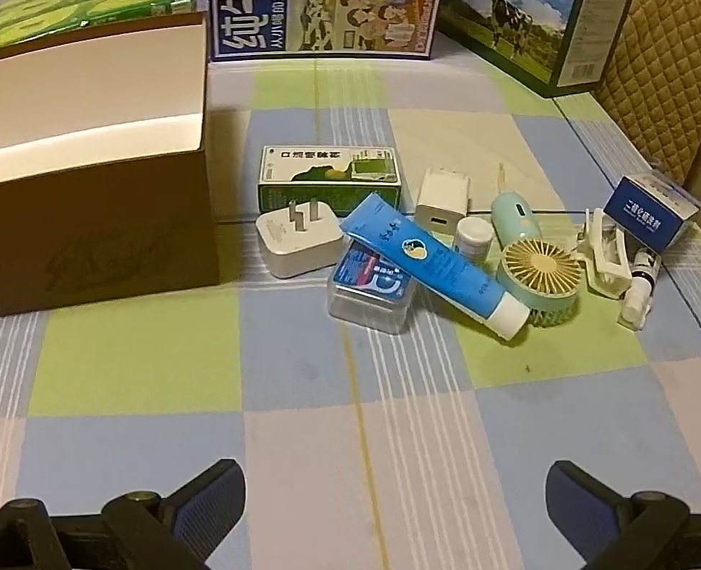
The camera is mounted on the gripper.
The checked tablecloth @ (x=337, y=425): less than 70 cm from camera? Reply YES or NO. YES
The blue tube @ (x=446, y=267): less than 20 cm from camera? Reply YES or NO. NO
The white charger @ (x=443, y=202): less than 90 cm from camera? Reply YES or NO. YES
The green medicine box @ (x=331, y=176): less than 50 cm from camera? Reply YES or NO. YES
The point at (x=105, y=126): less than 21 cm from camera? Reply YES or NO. NO
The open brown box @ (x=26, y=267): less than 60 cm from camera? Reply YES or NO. YES
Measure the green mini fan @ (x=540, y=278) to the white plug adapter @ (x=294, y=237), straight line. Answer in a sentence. I'd say 18 cm.
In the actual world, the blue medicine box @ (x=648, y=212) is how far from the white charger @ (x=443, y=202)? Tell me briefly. Straight line: 17 cm.
